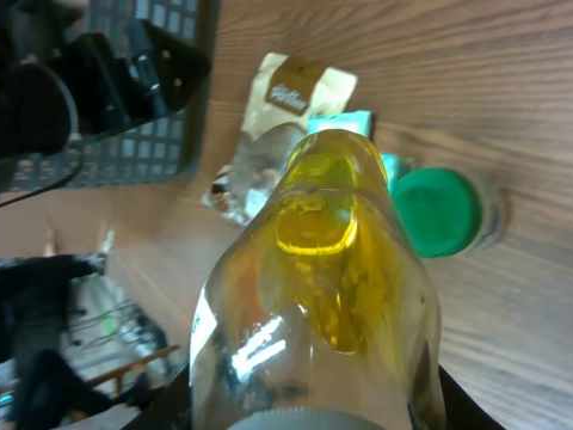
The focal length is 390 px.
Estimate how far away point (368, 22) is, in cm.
40.9
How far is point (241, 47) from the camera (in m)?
0.552
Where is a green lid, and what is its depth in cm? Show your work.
Position in the image: (437, 198)
Edge pixels: (425, 169), (457, 252)
Apparent size = √((457 − 425)² + (252 − 169)²) = 89 px
Real size ≈ 6.3 cm
Distance = focal length × real size ÷ apparent size = 390 × 6.3 ÷ 89 = 27.6 cm
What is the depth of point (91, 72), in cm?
27.3
